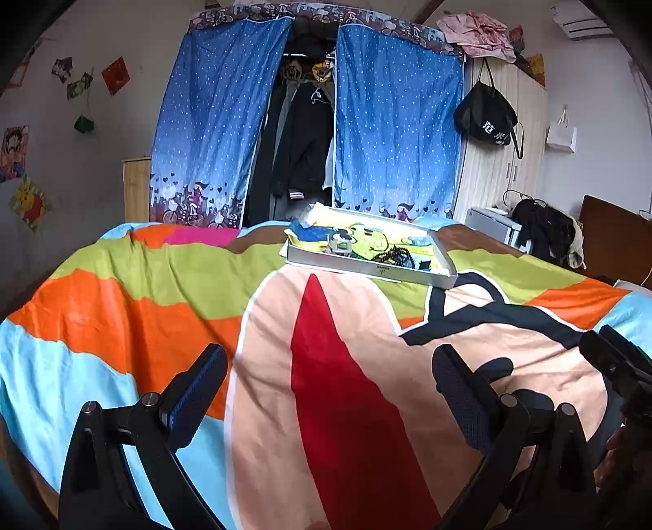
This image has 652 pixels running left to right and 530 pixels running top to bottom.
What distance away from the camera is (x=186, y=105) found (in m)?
0.934

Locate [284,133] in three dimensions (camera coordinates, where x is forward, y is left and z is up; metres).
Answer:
(1.040, 0.204, 0.667)

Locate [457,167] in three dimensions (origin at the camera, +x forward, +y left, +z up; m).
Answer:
(1.110, -0.691, 0.567)

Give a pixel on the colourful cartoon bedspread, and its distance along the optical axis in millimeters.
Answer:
(163, 294), 385 millimeters

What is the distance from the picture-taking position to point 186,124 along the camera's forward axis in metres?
0.976

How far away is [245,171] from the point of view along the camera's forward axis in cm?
108.6

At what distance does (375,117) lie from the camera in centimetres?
103.1

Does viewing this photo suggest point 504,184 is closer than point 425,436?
No

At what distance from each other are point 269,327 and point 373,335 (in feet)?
0.573

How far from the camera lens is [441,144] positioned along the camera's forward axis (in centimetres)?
102.9

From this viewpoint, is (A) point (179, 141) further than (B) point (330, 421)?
Yes

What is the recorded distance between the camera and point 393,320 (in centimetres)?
42.8

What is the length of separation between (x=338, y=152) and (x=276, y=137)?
1.014ft

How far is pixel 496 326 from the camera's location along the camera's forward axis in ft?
1.367

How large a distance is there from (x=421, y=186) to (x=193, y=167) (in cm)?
115.9

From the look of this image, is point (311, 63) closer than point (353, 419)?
No

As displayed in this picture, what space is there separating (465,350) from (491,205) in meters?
1.234

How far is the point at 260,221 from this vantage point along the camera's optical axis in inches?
49.02
